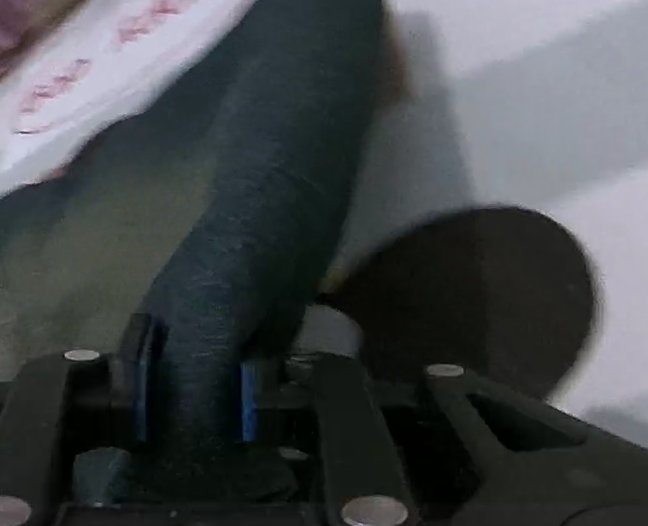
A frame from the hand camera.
The picture puts point (453,414) at a depth of 86 mm.
Looking through the camera, point (368,2) is about 199 mm away.
A string stretched from point (613,338) to point (608,376) would measure 12 mm.
Between point (468,223) and point (608,376), the one that lies farther from the camera is point (468,223).
Of point (626,323) and point (446,96), the one with the larger depth is point (446,96).
The depth at point (613,338) is 188 mm.
